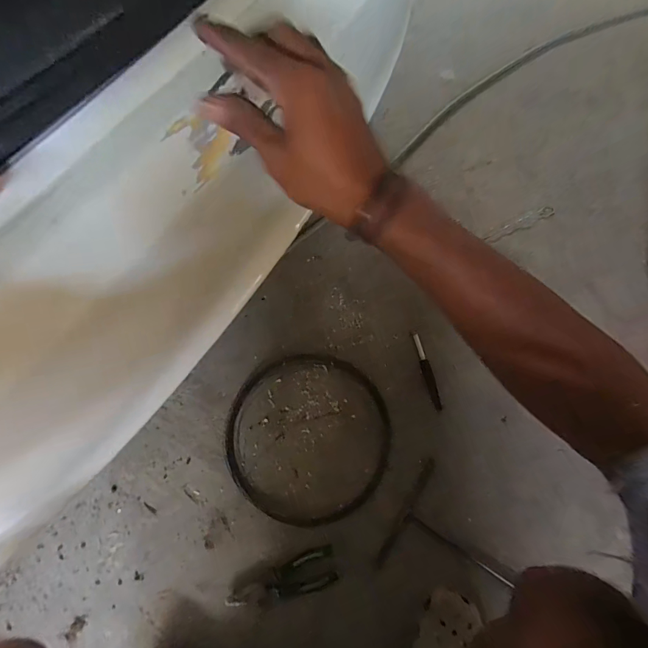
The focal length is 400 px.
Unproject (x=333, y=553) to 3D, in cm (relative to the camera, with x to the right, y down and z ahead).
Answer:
(1.5, 36.4, 62.7)

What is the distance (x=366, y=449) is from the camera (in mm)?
699

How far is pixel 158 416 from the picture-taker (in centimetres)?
72.3

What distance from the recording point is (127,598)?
0.614 meters

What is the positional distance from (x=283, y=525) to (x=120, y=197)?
1.842ft

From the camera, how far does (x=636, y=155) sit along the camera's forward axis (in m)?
0.897

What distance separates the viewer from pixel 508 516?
0.648 m

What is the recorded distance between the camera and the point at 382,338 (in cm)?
77.8

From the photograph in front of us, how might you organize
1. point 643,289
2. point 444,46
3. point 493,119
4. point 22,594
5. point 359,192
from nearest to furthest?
point 359,192, point 22,594, point 643,289, point 493,119, point 444,46

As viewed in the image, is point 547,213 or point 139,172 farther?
point 547,213

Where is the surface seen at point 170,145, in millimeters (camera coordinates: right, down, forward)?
(-114, -133, 295)

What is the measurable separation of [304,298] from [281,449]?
1.008 ft

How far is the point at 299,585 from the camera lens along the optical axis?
0.610 m

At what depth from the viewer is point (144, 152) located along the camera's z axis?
289 millimetres

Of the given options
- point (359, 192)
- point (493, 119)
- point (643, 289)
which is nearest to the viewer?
point (359, 192)

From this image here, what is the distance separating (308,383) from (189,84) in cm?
53.9

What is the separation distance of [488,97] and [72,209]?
4.205ft

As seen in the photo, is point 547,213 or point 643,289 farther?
point 547,213

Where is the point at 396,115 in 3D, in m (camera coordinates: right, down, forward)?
(0.200, -0.574, 1.089)

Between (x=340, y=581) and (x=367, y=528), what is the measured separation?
0.281 ft

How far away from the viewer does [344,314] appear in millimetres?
813

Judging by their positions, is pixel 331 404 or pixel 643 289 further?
pixel 643 289

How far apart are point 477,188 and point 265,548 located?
96.8 centimetres
